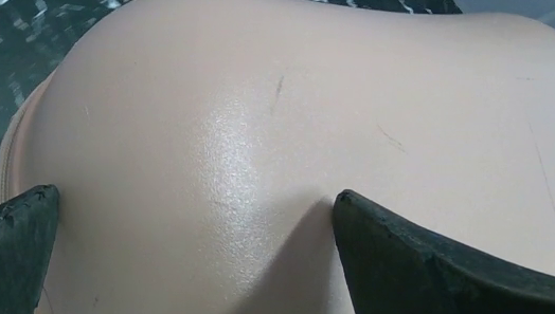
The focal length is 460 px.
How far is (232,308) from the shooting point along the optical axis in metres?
0.142

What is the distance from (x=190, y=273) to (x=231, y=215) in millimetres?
22

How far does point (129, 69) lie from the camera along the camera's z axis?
0.501 feet

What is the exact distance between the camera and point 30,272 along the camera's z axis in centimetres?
11.5

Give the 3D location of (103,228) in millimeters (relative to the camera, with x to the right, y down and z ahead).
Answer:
(-56, 23, 141)

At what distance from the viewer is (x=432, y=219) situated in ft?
0.607

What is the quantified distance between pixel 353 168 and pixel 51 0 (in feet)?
1.021

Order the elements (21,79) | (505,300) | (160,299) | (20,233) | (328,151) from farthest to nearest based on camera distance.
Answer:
(21,79)
(328,151)
(160,299)
(20,233)
(505,300)

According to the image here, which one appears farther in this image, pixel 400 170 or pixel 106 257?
pixel 400 170

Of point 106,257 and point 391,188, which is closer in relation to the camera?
point 106,257

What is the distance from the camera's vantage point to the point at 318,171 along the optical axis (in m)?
0.162

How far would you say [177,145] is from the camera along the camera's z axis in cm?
14.4

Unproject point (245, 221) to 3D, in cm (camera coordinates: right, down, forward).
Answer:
(-1.1, 2.0, 14.5)

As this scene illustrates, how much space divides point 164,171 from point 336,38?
90 mm

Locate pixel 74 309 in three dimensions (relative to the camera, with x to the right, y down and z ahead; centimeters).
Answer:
(-6.6, 5.0, 14.1)

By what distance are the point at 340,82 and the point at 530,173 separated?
0.110 meters

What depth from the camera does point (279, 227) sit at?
151mm

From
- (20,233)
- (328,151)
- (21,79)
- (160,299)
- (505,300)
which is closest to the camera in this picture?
(505,300)

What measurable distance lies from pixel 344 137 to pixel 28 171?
0.376ft

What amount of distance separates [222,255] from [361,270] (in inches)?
1.61

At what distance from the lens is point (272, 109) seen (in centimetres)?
15.9

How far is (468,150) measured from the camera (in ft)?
0.687

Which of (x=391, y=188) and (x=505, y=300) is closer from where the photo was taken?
(x=505, y=300)
